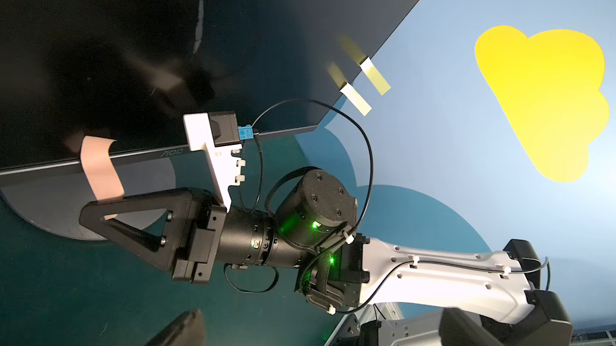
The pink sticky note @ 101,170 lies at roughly one hundred ninety-nine millimetres from the camera.
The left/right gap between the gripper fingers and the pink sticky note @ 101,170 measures one hundred eighty millimetres left.
